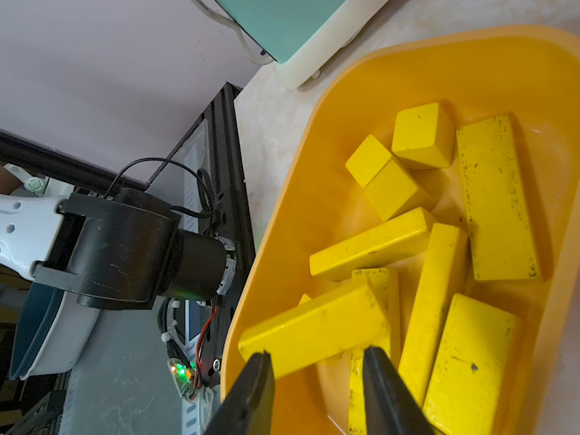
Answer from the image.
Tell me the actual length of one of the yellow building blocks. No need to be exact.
approximately 4 inches
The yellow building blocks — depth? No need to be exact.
approximately 7 inches
